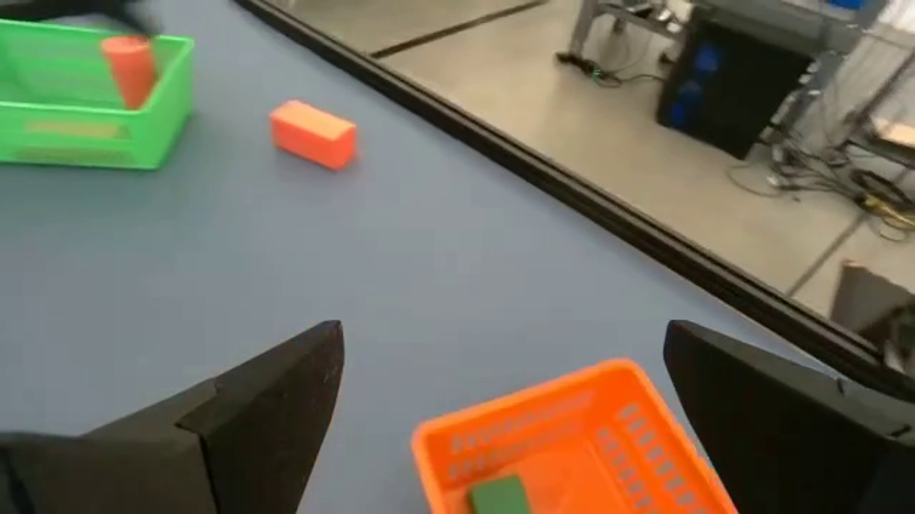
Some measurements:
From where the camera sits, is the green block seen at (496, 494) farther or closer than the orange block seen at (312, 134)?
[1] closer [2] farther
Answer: [1] closer
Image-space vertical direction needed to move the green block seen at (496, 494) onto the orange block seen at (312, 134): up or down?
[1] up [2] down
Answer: [1] up
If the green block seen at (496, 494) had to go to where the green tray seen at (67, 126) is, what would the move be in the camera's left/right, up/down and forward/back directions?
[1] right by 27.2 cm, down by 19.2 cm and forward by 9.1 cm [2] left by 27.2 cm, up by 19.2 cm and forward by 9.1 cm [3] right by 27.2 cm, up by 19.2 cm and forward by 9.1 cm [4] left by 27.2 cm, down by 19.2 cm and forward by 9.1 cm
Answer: [2] left by 27.2 cm, up by 19.2 cm and forward by 9.1 cm
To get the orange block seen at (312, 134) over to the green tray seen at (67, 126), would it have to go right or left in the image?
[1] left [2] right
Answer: [1] left
